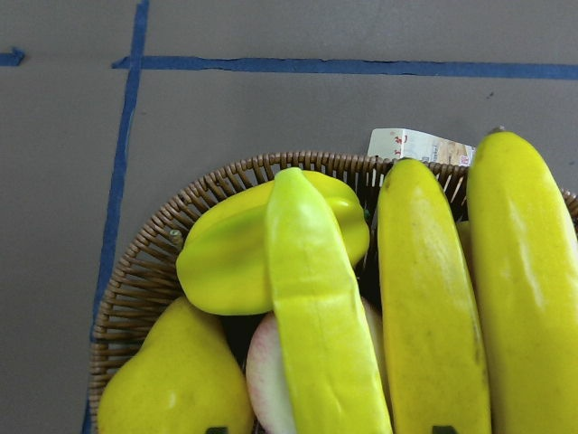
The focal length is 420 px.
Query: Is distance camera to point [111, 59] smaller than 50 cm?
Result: Yes.
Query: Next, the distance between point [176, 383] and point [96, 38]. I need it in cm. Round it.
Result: 25
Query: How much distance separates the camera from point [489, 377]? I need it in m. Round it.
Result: 0.16
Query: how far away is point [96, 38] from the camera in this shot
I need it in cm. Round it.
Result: 30
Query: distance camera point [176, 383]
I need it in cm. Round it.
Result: 19
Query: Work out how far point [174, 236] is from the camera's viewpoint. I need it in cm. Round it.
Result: 23
